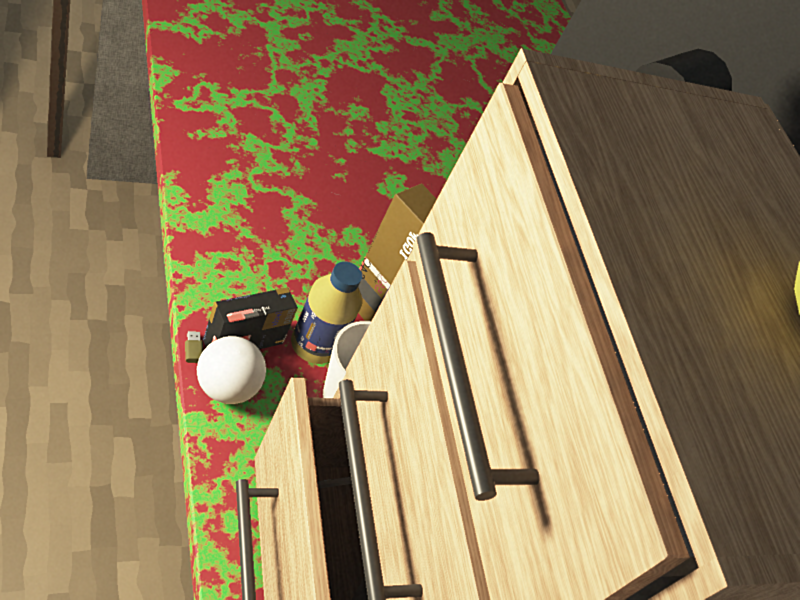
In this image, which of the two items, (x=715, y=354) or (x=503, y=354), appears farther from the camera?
(x=503, y=354)

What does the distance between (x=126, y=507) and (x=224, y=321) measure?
3.438 feet

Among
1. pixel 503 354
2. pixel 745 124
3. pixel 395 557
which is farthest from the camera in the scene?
pixel 395 557

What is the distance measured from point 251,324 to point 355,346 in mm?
111

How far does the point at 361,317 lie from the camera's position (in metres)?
0.993

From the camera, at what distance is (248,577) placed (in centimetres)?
67.4

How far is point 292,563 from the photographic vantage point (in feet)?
2.205

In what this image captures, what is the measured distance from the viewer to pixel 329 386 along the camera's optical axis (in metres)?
0.879

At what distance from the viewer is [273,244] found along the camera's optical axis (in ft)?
3.330

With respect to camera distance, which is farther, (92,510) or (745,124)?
(92,510)

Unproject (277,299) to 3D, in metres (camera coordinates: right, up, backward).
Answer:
(-0.125, 0.001, -0.880)

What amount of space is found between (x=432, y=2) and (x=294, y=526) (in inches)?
41.56

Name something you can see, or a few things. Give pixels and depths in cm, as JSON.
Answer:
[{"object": "plug", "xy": [193, 347], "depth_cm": 88.2}, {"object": "bottle", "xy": [327, 313], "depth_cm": 86.6}]

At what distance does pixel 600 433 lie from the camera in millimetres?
379

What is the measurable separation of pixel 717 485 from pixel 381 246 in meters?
0.606

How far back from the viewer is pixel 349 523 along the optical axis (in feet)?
2.680

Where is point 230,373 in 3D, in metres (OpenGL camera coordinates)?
(-0.161, -0.070, -0.819)

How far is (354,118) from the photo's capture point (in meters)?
1.207
